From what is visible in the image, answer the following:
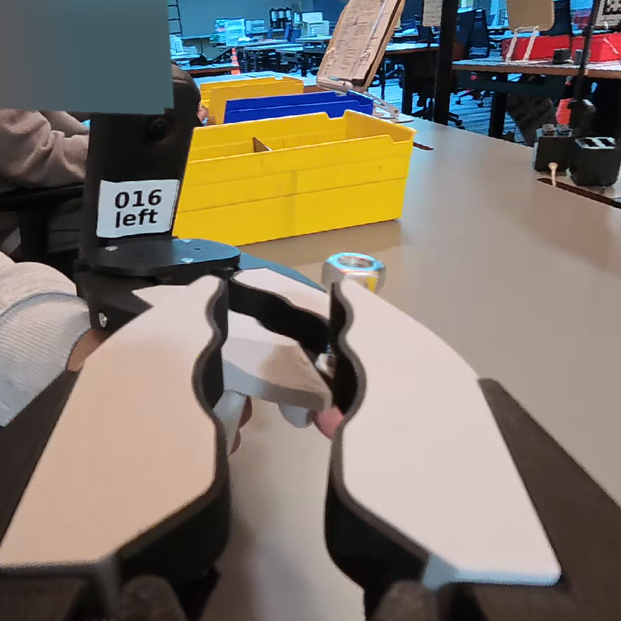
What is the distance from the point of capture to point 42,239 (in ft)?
3.467

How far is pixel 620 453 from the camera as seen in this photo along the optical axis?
0.932 ft

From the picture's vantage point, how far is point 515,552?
2.65 inches

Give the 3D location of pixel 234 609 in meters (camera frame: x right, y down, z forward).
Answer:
(-0.032, 0.124, 0.211)

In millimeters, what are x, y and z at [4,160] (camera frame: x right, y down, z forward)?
(-571, -277, 931)

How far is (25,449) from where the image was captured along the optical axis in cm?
7.6

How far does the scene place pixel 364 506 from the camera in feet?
0.236

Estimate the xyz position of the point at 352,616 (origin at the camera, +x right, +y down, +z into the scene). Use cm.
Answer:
(1.6, 12.3, 20.8)

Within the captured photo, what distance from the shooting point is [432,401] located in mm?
91

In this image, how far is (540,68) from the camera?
2461 millimetres

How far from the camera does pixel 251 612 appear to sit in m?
0.210

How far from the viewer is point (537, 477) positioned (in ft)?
0.258
